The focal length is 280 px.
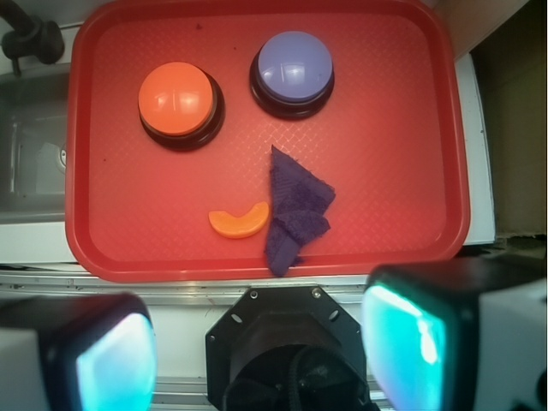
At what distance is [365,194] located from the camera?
28.9 cm

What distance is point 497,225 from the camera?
0.300 metres

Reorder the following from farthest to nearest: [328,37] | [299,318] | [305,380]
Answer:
[328,37]
[299,318]
[305,380]

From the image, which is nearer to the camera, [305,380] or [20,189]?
[305,380]

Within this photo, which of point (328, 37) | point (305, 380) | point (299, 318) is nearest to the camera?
point (305, 380)

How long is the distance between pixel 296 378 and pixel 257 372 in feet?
0.092

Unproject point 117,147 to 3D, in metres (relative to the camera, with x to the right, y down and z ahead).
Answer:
(-0.146, -0.064, 0.285)

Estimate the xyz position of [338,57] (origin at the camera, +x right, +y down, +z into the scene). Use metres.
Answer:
(0.084, -0.163, 0.296)

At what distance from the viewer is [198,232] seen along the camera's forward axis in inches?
11.09

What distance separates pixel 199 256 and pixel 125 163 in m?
0.121

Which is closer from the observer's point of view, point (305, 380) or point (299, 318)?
point (305, 380)

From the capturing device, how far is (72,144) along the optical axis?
27.4 centimetres

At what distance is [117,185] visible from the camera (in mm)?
283

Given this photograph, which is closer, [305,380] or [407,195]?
[305,380]

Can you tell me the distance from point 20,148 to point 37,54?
10.3cm

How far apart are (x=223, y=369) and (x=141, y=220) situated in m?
0.163

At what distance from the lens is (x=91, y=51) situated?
287 millimetres

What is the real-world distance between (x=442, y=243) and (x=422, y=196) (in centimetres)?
5.2

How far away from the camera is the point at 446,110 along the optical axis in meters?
0.290

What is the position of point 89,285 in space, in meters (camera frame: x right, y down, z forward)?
(-0.173, 0.077, 0.277)

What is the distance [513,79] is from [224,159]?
31.2 centimetres

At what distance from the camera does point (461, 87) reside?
30.0 cm

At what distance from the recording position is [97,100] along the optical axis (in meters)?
0.287
